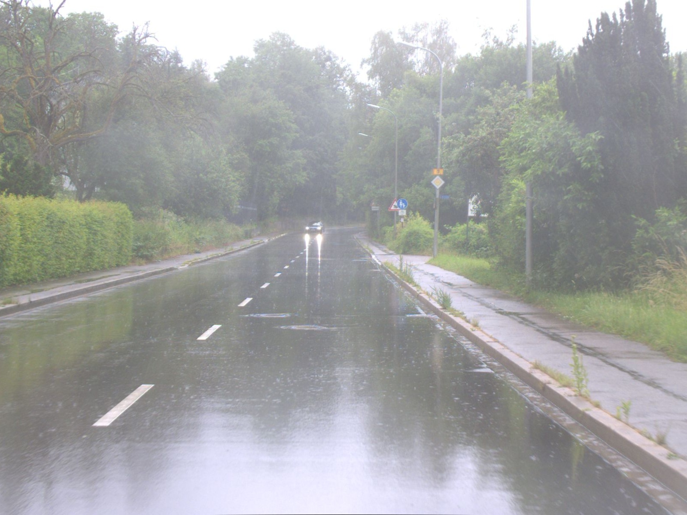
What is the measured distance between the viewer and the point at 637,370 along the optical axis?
15.1 m

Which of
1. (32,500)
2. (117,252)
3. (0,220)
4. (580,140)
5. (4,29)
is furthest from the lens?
(4,29)

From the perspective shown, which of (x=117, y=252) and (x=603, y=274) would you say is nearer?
(x=603, y=274)

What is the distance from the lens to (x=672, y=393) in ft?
42.9

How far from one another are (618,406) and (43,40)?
4973 cm

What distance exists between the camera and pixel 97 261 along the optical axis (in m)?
43.7

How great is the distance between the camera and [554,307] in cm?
2634

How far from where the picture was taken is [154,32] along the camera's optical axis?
62.0 m

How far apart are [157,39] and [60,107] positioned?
5475 mm

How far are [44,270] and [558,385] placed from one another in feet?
79.2

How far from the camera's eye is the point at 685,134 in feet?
83.9

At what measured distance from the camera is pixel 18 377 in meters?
32.8

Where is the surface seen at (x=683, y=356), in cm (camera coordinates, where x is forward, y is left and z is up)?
(1674, -386, -112)

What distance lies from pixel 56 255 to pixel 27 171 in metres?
13.0

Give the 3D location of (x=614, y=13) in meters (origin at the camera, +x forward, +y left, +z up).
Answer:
(25.99, -4.78, 4.28)

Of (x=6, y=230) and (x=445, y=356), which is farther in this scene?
(x=445, y=356)

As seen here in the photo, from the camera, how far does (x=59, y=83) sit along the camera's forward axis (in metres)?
58.9

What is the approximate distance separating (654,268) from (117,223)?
24128 millimetres

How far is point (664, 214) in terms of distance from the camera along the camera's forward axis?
26.0m

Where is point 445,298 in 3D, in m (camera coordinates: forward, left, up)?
(30.20, -2.08, -0.83)

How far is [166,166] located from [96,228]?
2422cm

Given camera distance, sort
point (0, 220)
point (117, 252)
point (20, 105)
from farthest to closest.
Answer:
1. point (20, 105)
2. point (117, 252)
3. point (0, 220)
